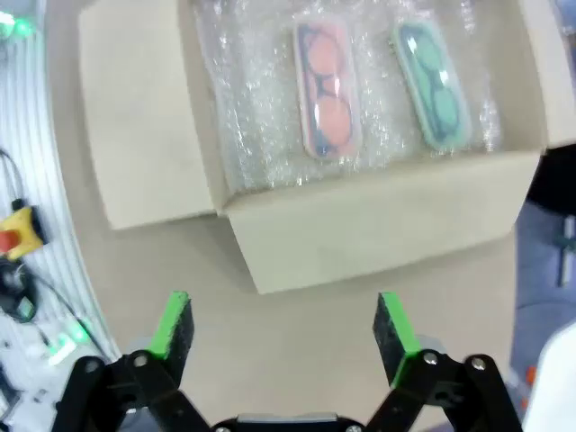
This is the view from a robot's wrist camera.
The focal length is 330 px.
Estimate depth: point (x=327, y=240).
12.3 in

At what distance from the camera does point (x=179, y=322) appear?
4.6 in

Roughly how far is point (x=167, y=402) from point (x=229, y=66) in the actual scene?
13.7 in

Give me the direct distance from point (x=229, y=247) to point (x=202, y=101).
6.8 in

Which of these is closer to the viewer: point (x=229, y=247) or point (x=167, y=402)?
point (x=167, y=402)

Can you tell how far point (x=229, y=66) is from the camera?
13.2 in

